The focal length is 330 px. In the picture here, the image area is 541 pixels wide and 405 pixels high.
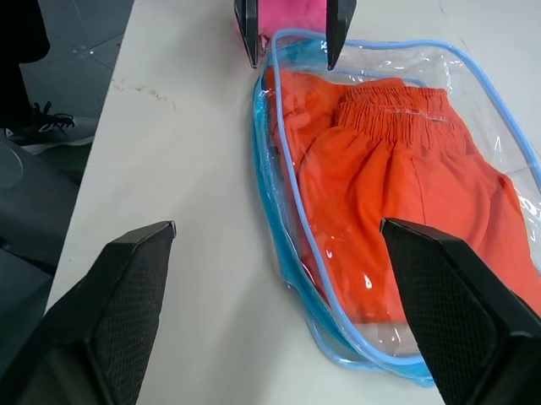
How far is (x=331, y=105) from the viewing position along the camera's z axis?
24.5cm

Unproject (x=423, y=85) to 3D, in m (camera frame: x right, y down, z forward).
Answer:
(0.140, -0.103, 0.293)

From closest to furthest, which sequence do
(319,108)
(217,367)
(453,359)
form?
1. (453,359)
2. (217,367)
3. (319,108)

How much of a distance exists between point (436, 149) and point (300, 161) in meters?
0.106

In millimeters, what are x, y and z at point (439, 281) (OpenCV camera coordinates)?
(37, 17, 71)

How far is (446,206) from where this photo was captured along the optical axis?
0.216 metres

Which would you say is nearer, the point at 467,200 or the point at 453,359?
the point at 453,359

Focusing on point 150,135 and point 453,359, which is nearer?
point 453,359

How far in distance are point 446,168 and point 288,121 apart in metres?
0.117

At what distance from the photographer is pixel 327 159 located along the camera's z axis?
0.694ft

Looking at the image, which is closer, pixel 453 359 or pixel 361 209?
pixel 453 359

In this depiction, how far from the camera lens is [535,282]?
20.8cm

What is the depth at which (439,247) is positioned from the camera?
0.233ft

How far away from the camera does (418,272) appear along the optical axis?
8.1 centimetres

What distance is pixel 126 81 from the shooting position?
9.37 inches

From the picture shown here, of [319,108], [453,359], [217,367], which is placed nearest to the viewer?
[453,359]

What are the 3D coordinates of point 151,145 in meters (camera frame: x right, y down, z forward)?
(-0.074, -0.037, 0.217)

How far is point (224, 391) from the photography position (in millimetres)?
161

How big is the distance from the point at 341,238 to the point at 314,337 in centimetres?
5.6

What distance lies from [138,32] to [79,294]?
0.870 ft

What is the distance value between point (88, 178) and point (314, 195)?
5.23 inches

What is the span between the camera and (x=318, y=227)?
7.31 inches
